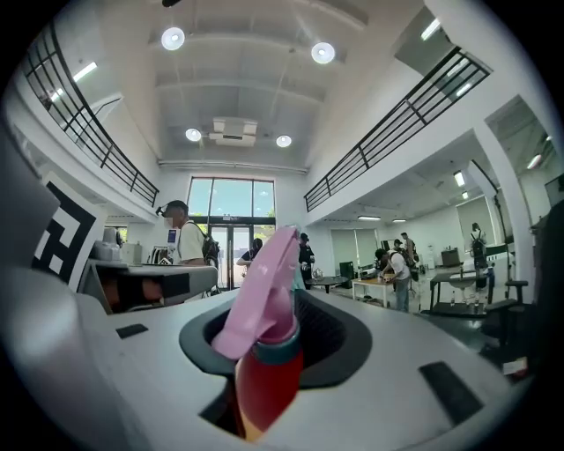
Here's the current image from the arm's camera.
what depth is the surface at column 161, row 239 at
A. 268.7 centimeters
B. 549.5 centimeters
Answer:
A
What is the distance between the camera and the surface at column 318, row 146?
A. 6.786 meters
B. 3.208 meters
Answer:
B
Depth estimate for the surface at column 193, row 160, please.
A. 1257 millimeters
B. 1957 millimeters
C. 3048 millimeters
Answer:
C
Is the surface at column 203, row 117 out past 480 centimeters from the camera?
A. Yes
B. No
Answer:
B
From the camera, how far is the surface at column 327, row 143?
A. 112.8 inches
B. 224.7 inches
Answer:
A
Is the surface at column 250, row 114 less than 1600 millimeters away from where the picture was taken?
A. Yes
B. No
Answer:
B
